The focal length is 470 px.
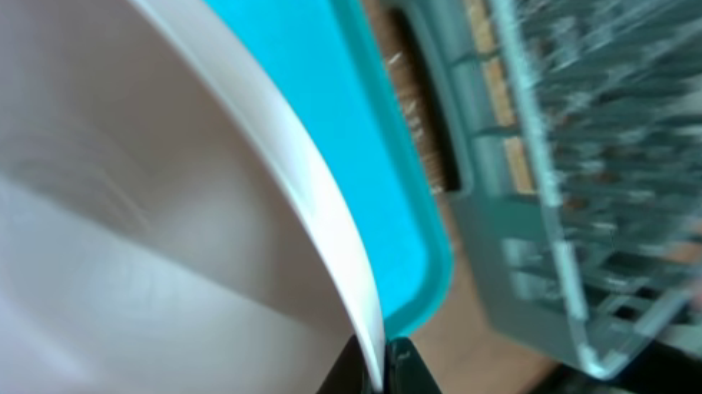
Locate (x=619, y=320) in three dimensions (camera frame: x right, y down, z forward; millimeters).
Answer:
(220, 101, 367)

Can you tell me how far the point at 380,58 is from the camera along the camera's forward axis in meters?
0.324

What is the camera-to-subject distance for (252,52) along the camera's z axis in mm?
296

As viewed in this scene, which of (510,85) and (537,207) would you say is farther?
(537,207)

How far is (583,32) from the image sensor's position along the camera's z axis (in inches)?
16.69

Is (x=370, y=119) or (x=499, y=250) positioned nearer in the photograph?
(x=370, y=119)

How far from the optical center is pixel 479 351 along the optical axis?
428mm

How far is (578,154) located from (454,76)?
0.209m

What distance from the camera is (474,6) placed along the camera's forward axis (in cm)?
27.3

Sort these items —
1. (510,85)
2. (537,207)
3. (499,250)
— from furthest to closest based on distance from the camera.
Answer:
1. (499,250)
2. (537,207)
3. (510,85)

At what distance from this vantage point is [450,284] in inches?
15.80

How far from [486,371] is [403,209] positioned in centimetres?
19.2

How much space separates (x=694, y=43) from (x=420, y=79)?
0.368 m

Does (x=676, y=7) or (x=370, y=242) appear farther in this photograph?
(x=676, y=7)

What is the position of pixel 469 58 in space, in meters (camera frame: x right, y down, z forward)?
(0.077, -0.091, 0.298)

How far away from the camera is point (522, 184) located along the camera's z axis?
0.313 metres

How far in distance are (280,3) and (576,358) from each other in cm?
33.4

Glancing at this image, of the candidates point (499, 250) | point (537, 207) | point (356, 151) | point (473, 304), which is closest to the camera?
point (537, 207)

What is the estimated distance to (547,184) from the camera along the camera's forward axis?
11.67 inches

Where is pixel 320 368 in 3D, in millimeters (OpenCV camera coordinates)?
(-8, 45, 123)

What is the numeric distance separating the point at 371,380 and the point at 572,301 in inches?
11.85

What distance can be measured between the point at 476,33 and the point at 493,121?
0.058 metres

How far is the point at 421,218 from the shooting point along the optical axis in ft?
1.203
